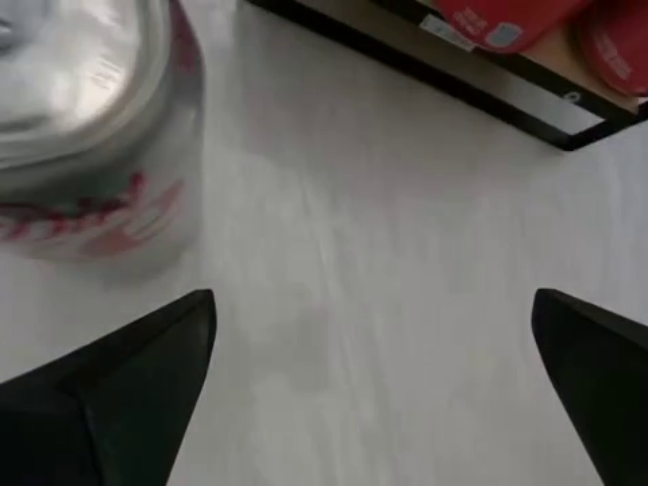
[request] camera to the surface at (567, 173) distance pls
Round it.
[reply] 24 centimeters
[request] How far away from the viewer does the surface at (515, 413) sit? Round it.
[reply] 21 centimeters
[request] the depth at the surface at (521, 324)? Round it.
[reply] 22 centimeters
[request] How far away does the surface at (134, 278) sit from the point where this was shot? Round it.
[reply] 17 centimeters
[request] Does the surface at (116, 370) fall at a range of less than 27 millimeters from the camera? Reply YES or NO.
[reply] NO
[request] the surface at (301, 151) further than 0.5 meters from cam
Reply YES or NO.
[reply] NO
